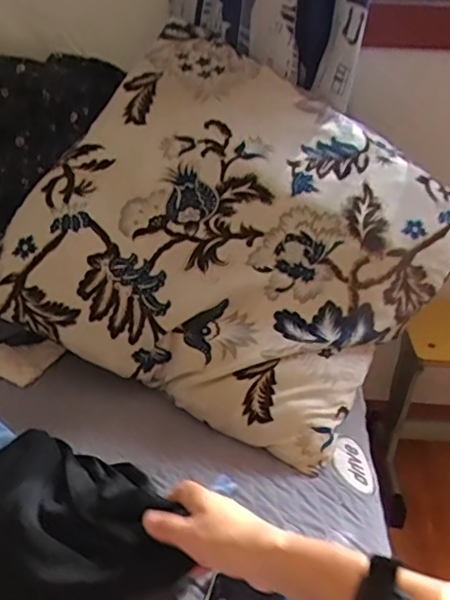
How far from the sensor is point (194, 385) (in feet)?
2.614

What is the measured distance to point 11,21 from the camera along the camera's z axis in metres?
1.095

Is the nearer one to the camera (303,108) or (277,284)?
(277,284)

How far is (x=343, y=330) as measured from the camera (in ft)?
2.661

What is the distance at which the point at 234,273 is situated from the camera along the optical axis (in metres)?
0.821

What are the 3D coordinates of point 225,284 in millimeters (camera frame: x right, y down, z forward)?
(0, -20, 817)

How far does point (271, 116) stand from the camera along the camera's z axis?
87.3cm

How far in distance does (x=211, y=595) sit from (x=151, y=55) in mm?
762

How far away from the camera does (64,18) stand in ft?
3.580

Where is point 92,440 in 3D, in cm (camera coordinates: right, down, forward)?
(-17.8, 19.0, 79.1)

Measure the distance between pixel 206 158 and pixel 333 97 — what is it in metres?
0.251

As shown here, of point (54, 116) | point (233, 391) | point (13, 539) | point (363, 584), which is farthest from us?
point (54, 116)

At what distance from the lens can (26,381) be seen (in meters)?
0.877

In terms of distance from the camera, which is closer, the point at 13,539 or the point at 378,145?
the point at 13,539

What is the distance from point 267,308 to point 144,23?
0.589 metres

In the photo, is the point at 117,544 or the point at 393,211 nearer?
the point at 117,544

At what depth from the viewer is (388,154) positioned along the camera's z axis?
92.2cm

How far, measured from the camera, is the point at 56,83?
971 mm

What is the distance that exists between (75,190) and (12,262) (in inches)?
5.20

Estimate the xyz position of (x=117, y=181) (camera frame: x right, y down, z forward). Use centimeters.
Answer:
(-14.9, -16.4, 83.2)

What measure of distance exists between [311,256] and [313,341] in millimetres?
120

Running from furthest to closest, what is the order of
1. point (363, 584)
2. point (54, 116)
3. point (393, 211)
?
point (54, 116), point (393, 211), point (363, 584)

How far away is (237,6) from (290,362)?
557 millimetres
